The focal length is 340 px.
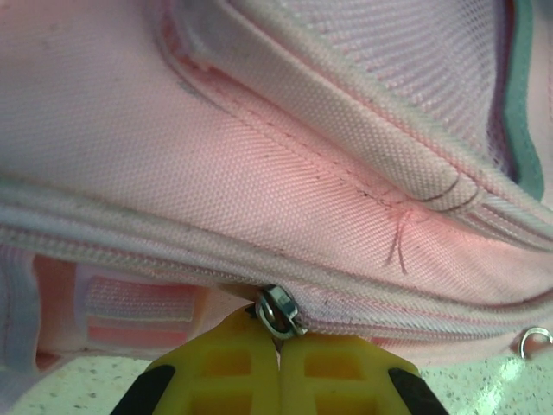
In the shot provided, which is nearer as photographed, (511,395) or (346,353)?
(346,353)

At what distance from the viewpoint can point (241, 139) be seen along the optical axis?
0.070 metres

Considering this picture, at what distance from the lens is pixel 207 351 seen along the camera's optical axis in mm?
69

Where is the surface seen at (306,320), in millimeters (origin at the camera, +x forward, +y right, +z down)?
(74, 7, 25)

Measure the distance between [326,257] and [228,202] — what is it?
0.026 meters

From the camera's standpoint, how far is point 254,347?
7.0cm

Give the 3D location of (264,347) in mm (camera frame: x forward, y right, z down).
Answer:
(70, -2, 29)

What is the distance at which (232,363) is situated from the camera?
0.067m

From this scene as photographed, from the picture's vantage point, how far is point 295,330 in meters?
0.074

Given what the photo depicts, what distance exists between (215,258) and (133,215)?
0.062 ft

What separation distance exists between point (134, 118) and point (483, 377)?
26.6 centimetres

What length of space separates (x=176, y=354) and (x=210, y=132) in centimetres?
4.5

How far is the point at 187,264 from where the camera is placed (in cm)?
7.1

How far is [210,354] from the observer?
0.068 meters

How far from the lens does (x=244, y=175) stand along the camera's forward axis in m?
0.071

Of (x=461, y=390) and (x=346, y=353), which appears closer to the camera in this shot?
(x=346, y=353)
